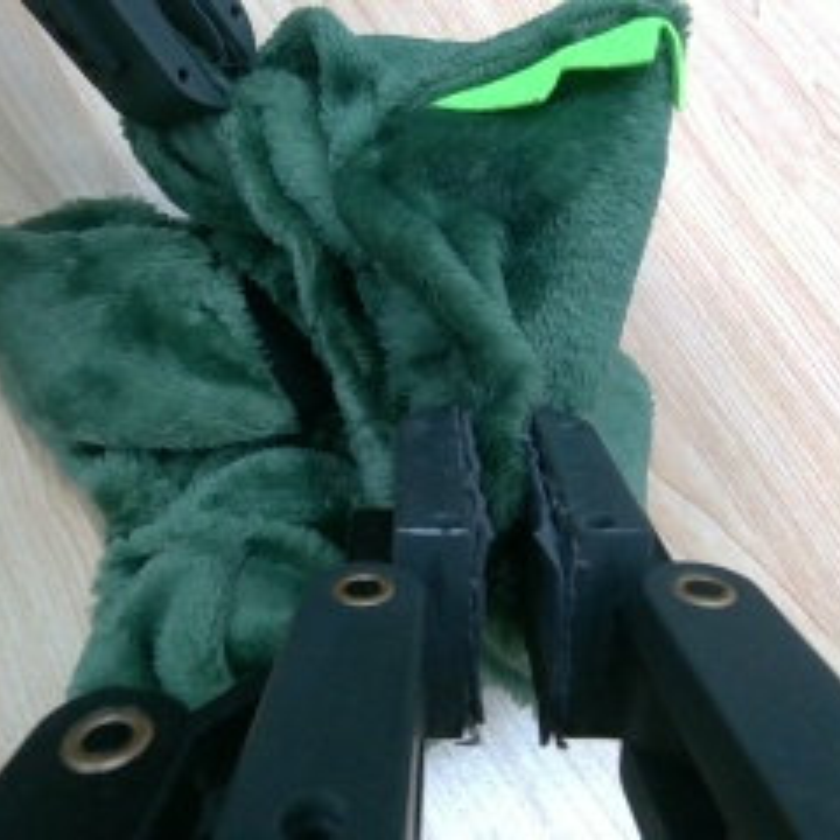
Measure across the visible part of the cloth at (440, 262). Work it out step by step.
Physical span ≈ 13.9 cm
Opposite edges: (57, 452), (663, 153)
Span in the image = √((663 - 57)² + (452 - 153)²) = 676 px
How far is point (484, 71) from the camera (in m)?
0.130
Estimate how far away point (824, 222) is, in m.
0.258
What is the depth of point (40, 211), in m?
0.208
